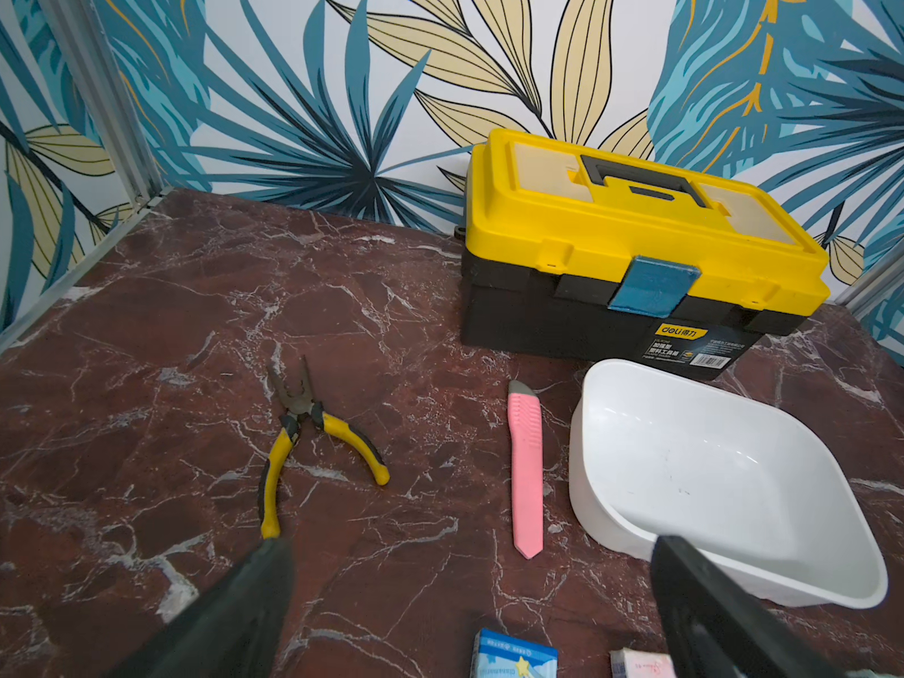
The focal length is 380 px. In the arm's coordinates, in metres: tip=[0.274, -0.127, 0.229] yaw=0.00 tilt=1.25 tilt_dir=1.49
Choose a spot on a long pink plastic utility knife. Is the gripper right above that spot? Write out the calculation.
Long pink plastic utility knife: at (525, 417)
Where the gripper would land: (389, 663)
Gap right in the picture ≈ 0.106 m
Gap up in the picture ≈ 0.180 m
Picture right, in the arm's axes = (cos(yaw), sin(yaw)) = (cos(0.00), sin(0.00)) = (1.000, 0.000)
Picture up, in the arm's axes = (-sin(yaw), cos(yaw)) = (0.000, 1.000)
Move = gap right · picture right + gap up · picture up = 0.106 · (1.000, 0.000) + 0.180 · (0.000, 1.000) = (0.106, 0.180) m
Goal = tip + move = (0.274, -0.127) + (0.106, 0.180) = (0.380, 0.053) m
Distance to move = √(0.106² + 0.180²) = 0.209 m
Lined up (within 0.02 m)? 0.209 ≥ 0.02, so no
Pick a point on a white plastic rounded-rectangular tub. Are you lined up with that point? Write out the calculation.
White plastic rounded-rectangular tub: at (695, 462)
Where the gripper would land: (389, 663)
Gap right in the picture ≈ 0.290 m
Gap up in the picture ≈ 0.158 m
Picture right, in the arm's axes = (cos(yaw), sin(yaw)) = (cos(0.00), sin(0.00)) = (1.000, 0.000)
Picture up, in the arm's axes = (-sin(yaw), cos(yaw)) = (0.000, 1.000)
Move = gap right · picture right + gap up · picture up = 0.290 · (1.000, 0.000) + 0.158 · (0.000, 1.000) = (0.290, 0.158) m
Goal = tip + move = (0.274, -0.127) + (0.290, 0.158) = (0.564, 0.031) m
Distance to move = √(0.290² + 0.158²) = 0.330 m
Lined up (within 0.02 m)? 0.330 ≥ 0.02, so no
